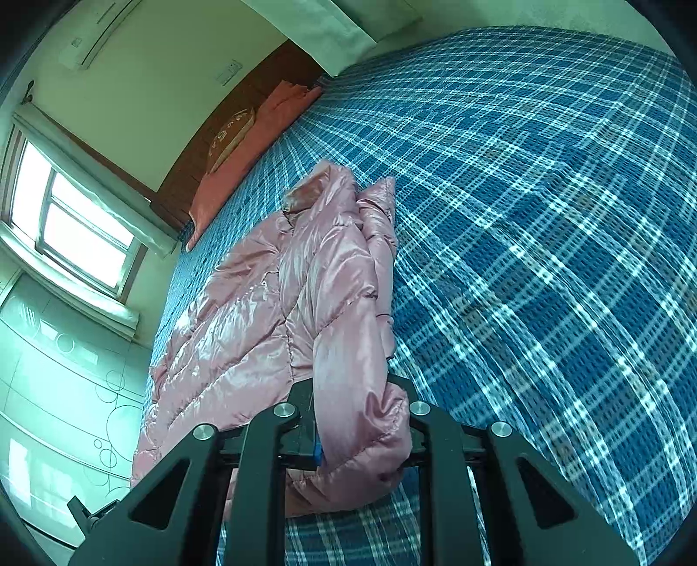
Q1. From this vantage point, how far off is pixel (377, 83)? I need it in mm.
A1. 470 millimetres

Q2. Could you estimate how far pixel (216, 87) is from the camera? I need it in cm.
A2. 110.6 centimetres

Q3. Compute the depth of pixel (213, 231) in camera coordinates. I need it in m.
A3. 0.911 metres

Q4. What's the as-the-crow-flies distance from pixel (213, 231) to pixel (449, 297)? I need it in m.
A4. 0.997 metres

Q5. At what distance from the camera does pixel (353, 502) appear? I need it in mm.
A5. 79 millimetres

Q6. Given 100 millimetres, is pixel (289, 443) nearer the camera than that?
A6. yes

